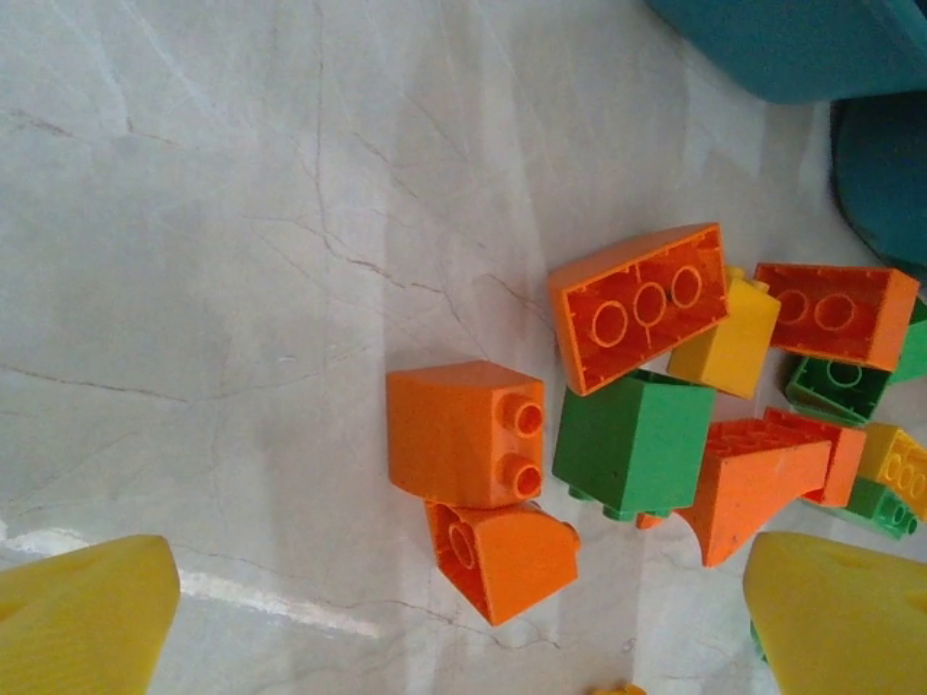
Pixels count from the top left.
From the camera's view, to reach the small green brick near 874,507, which way must the green cube-shaped brick near 632,437 travel horizontally?
Answer: right
Answer up or down. In the frame, which way is the small green brick near 874,507 from the orange brick near 648,293?
Answer: down
quick one: does the yellow brick near 726,355 move right or left to get to the small green brick near 874,507?
Answer: right
